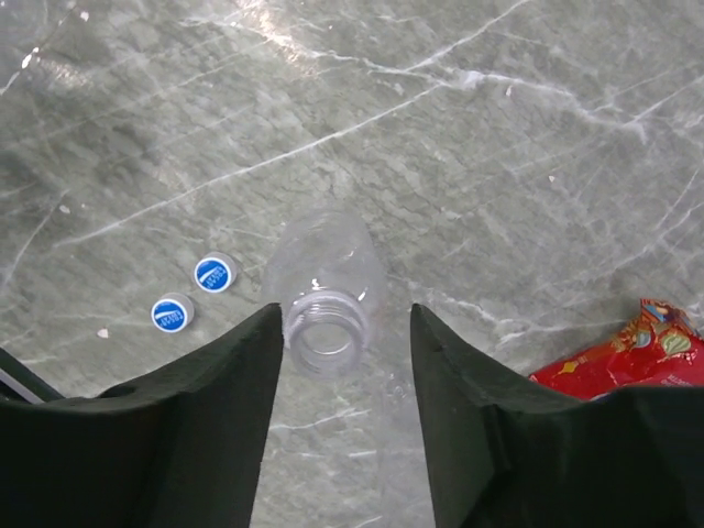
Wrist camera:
Give me the range from the camera to the spot at pixel column 409, row 466. (Unit: inches) Use a full sentence.
The spot at pixel column 409, row 466 has a depth from the camera of 16.0 inches.
Camera-to-spot at pixel column 169, row 294 range in inches? Use a full sentence.
The distance from the camera to the spot at pixel column 169, row 294 comes out to 13.9 inches.
Does the spot at pixel column 155, row 197 sit beyond the 5.5 inches mark from the camera?
yes
Check whether the spot at pixel column 626, row 161 lies at a greater depth than the spot at pixel column 263, row 380.
yes
